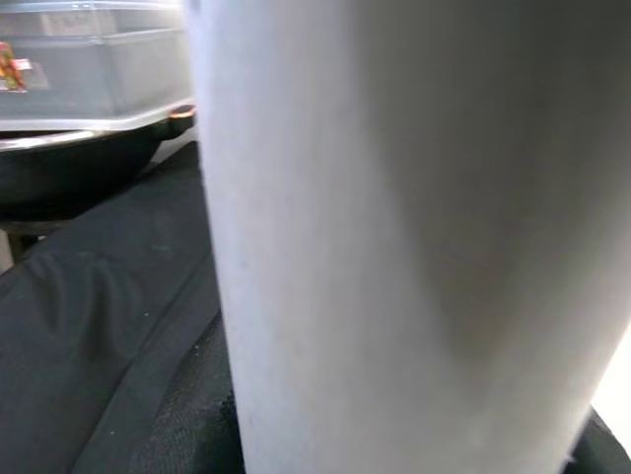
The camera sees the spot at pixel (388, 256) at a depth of 4.9 cm.
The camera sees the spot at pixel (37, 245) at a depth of 38.7 cm.
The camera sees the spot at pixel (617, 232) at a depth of 4.7 cm.
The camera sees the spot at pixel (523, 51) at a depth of 3.8 cm.
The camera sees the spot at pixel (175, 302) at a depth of 30.9 cm.
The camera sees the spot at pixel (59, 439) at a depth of 21.3 cm.
